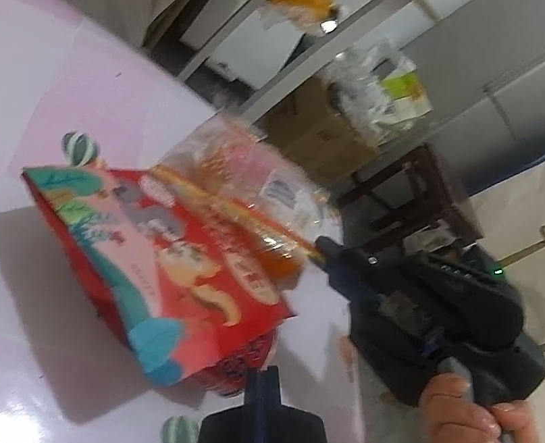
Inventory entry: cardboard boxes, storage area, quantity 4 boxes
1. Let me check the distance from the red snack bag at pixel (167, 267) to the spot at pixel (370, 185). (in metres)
Approx. 1.47 m.
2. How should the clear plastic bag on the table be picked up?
Grip it gently by a loose fold of the plastic so that it doesn't tear and the contents aren't crushed.
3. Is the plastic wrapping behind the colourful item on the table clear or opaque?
Mostly clear
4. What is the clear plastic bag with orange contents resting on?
It is resting on the pale tabletop.
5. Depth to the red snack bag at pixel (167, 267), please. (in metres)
Approx. 0.20 m.
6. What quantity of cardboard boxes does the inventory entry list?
The inventory entry lists 4 boxes.
